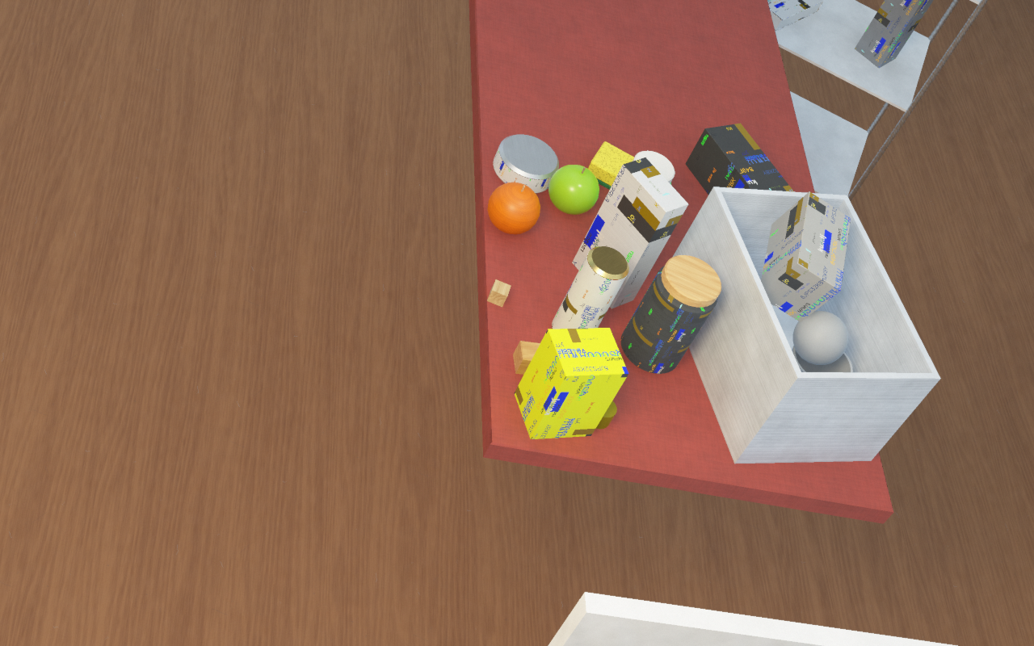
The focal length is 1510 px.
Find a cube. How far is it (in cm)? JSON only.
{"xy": [498, 293], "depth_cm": 184.7}
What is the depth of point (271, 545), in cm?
258.7
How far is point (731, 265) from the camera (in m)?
1.833
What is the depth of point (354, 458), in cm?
276.4
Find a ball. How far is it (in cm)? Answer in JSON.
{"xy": [820, 338], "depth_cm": 181.7}
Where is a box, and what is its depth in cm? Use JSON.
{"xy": [805, 257], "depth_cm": 178.4}
